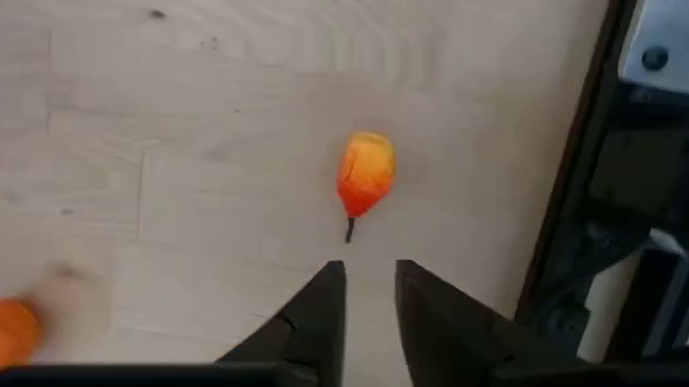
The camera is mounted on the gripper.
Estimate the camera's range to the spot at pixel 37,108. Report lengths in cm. 18.9
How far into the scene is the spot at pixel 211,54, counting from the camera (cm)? 18.8
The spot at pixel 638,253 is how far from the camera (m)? 0.213
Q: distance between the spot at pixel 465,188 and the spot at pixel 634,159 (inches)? 2.7
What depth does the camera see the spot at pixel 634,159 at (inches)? 7.1
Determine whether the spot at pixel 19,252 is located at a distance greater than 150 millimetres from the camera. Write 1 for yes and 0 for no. 1
